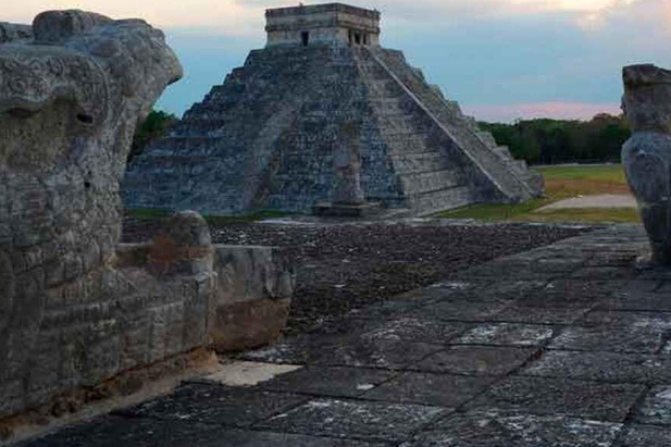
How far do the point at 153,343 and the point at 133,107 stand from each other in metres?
1.26

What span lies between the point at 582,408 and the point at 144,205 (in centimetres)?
2103

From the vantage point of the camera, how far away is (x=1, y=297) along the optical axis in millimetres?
4168

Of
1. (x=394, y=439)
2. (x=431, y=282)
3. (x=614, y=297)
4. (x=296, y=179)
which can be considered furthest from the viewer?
(x=296, y=179)

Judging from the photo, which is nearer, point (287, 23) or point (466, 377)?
point (466, 377)

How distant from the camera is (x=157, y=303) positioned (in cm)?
522

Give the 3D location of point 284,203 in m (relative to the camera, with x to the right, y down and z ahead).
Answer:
(-1.19, -0.46, 22.67)

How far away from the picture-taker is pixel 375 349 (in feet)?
20.1

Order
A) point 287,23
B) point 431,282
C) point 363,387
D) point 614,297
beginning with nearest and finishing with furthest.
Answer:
point 363,387
point 614,297
point 431,282
point 287,23

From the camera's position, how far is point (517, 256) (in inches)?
432

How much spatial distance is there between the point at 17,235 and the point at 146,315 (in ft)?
3.42

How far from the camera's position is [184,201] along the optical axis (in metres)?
23.7

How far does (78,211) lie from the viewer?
15.4 feet

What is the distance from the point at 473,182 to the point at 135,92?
19.5 meters

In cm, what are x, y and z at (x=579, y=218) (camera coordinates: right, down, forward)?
(458, -10, 1823)

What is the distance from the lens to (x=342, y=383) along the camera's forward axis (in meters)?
5.28

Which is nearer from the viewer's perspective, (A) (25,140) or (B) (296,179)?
(A) (25,140)

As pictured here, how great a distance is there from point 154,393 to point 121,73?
1677 millimetres

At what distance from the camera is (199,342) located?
5.66 metres

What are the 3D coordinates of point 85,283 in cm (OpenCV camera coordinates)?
(-119, 29, 469)

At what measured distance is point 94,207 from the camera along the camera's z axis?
4.83 meters

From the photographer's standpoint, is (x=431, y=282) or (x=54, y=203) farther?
(x=431, y=282)

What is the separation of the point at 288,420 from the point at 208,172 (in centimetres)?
2010
